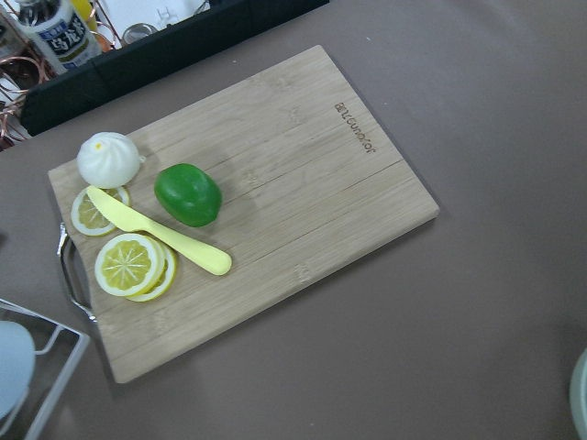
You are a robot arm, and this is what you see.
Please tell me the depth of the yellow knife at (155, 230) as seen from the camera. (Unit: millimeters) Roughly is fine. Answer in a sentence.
Measured from the camera, the yellow knife at (155, 230) is 403 millimetres away.
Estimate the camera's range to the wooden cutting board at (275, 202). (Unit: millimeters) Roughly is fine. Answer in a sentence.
Measured from the camera, the wooden cutting board at (275, 202) is 418 millimetres away.
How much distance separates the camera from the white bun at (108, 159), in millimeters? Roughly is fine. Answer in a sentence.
The depth at the white bun at (108, 159) is 405 millimetres.
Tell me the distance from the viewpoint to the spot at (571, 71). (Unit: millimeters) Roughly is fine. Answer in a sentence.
Measured from the camera, the spot at (571, 71) is 470 millimetres away.
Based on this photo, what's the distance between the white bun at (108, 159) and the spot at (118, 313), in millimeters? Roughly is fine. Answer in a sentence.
Taking depth into account, the white bun at (108, 159) and the spot at (118, 313) are 145 millimetres apart.
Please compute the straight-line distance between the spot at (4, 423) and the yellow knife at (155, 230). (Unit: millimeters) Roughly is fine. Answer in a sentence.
The straight-line distance between the spot at (4, 423) and the yellow knife at (155, 230) is 208 millimetres.
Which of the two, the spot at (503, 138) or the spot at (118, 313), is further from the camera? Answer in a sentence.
Measured from the camera, the farther of the spot at (503, 138) and the spot at (118, 313) is the spot at (503, 138).
